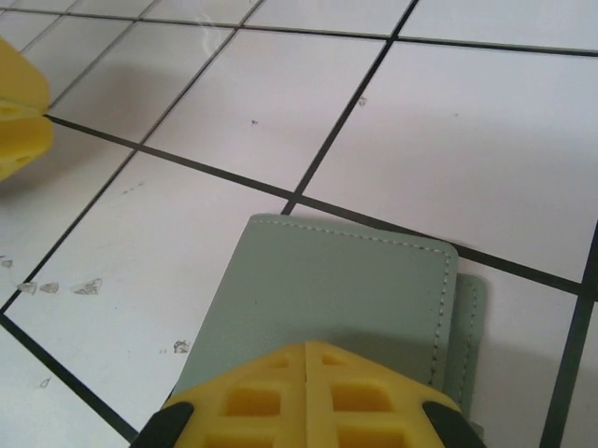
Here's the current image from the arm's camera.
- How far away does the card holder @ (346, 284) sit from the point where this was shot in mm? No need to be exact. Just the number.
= 113
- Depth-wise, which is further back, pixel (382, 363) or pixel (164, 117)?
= pixel (164, 117)
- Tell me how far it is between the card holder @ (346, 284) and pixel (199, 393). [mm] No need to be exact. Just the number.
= 58
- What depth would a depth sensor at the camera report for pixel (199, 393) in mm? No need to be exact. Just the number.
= 67
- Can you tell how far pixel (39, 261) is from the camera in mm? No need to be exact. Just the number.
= 172
